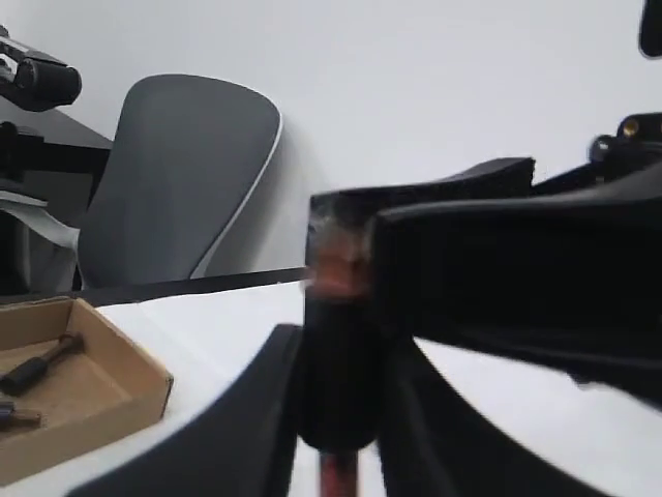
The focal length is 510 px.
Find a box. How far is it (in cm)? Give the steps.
Pixel: (107, 392)
Endpoints: (28, 391), (169, 391)
Span in the image = 169 - 28 = 141 px
Actual span ≈ 11.2 cm
Distance from the camera = focal length · actual span / span in the image = 510 · 11.2 / 141 = 40.5 cm
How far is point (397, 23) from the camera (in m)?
0.78
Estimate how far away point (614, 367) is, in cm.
9.3
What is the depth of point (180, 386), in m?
0.46
